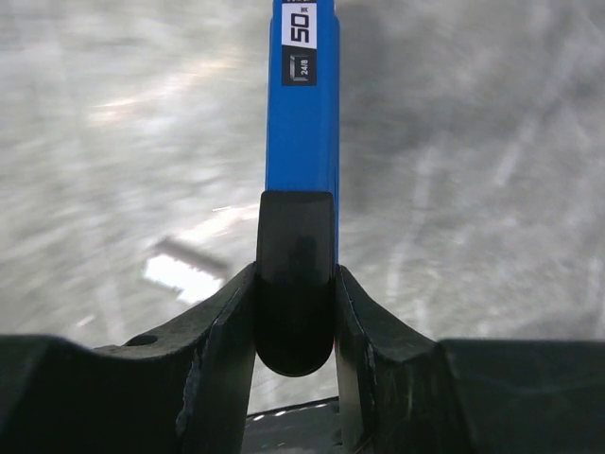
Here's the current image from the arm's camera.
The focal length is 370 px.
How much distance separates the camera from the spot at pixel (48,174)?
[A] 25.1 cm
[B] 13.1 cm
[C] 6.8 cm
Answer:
A
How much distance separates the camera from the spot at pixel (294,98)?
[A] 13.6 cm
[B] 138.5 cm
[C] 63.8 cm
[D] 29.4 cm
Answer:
A
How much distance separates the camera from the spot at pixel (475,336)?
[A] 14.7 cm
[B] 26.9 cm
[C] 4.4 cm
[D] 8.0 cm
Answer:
B
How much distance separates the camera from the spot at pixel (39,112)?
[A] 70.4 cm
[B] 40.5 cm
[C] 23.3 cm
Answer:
C
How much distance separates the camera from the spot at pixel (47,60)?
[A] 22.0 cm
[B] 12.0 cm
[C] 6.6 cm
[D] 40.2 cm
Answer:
A
